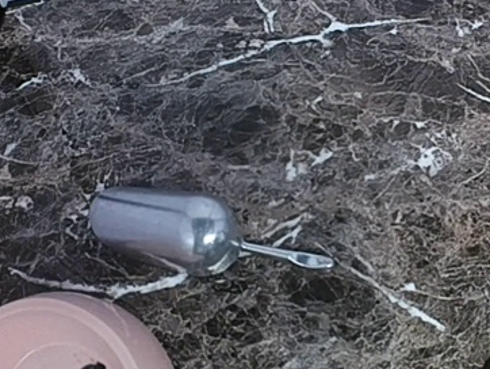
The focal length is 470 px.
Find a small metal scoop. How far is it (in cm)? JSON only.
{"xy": [175, 228], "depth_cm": 29.8}
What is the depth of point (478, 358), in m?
0.298
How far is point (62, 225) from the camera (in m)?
0.325
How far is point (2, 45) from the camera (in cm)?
41.0
